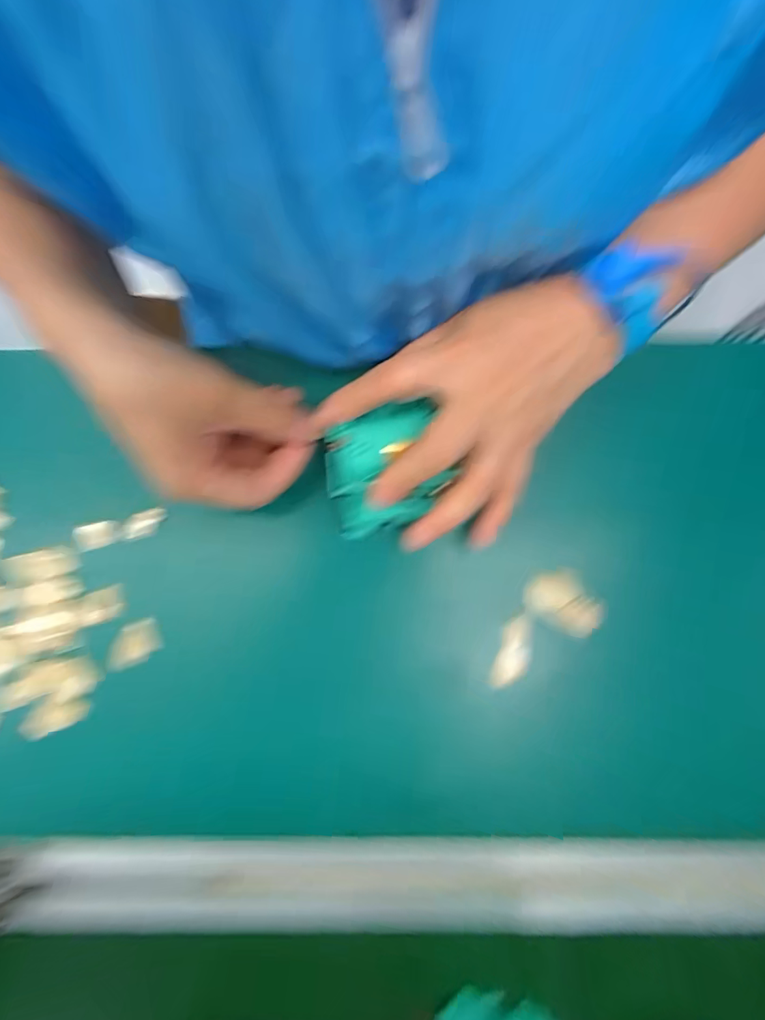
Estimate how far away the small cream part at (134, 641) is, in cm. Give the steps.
Endpoints: (107, 658), (160, 639)
Real span ≈ 3.3 cm
Apparent span = √((160 − 107)² + (658 − 639)²) = 56 px
Focal length ≈ 440 px
Depth = focal length × real span ÷ apparent span = 440 × 3.3 ÷ 56 = 25.9 cm
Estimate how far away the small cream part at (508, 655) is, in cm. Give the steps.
Endpoints: (523, 612), (500, 689)
Real span ≈ 4.7 cm
Apparent span = √((523 − 500)² + (689 − 612)²) = 80 px
Depth = focal length × real span ÷ apparent span = 440 × 4.7 ÷ 80 = 25.9 cm
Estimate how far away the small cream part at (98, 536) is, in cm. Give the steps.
Endpoints: (73, 541), (118, 529)
Real span ≈ 2.9 cm
Apparent span = √((118 − 73)² + (541 − 529)²) = 47 px
Depth = focal length × real span ÷ apparent span = 440 × 2.9 ÷ 47 = 27.1 cm
